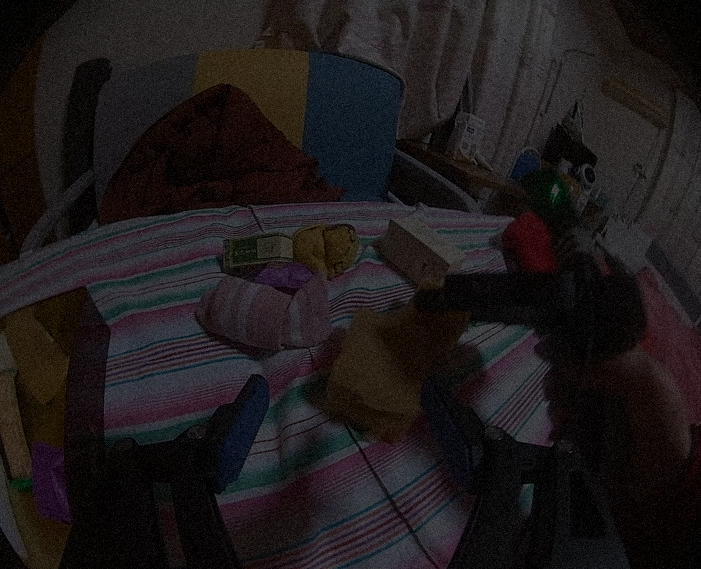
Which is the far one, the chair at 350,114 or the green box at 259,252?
The chair
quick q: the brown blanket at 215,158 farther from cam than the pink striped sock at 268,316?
Yes
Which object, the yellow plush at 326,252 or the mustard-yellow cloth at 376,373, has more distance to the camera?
The yellow plush
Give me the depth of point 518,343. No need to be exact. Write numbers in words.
Twenty-eight centimetres
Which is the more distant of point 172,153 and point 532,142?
Point 532,142
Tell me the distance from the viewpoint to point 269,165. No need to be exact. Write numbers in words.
Fifty-nine centimetres
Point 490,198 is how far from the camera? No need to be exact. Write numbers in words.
One hundred forty-two centimetres
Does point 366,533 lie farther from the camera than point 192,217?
No
